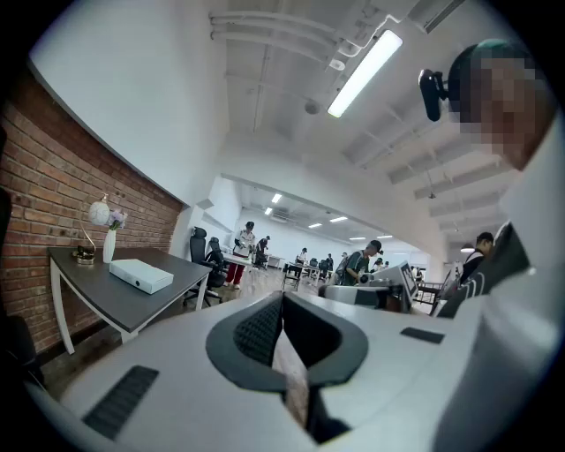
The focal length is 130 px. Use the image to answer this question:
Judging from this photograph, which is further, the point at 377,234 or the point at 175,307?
the point at 377,234

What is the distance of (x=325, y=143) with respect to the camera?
2.464 metres

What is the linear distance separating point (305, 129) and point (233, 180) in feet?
5.432

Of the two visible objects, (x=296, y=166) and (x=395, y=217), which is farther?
(x=395, y=217)

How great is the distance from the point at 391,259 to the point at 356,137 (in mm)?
5299

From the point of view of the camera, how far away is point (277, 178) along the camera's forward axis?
2317 mm

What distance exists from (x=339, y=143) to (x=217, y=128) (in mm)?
2294

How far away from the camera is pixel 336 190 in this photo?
260.6 centimetres

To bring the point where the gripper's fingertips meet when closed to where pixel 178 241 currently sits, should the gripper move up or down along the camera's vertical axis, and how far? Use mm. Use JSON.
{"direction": "down", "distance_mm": 192}

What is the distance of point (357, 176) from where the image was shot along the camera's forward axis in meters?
2.791

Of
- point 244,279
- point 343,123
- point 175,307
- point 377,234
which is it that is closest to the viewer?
point 175,307

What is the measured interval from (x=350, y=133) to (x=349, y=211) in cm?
154.9

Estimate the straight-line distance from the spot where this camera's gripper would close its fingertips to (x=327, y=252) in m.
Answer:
5.619

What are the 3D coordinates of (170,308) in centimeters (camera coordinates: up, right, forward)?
(-118.0, -157.3, 136.4)

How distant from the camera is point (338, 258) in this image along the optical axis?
537.7cm

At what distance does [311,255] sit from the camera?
17.020 ft

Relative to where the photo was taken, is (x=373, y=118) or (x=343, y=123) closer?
(x=373, y=118)

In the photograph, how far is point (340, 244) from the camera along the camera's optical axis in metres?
5.452

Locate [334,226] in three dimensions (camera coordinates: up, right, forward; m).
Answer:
(-0.053, 2.116, 5.231)

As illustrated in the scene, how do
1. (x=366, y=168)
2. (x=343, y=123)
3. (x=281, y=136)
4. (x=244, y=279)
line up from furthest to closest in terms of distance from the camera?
1. (x=244, y=279)
2. (x=366, y=168)
3. (x=281, y=136)
4. (x=343, y=123)

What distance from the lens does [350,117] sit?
166.3 cm

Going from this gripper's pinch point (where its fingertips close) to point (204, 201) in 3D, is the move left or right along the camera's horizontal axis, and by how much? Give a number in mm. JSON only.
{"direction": "left", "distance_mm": 1250}

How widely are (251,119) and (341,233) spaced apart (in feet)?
16.093

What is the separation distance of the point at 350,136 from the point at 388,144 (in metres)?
0.750

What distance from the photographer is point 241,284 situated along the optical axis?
10.871 feet

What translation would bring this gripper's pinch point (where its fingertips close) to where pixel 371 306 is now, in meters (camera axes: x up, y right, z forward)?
(-0.057, 0.111, 0.033)

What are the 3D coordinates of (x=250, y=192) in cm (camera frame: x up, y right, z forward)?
(122.4, -121.3, 488.1)
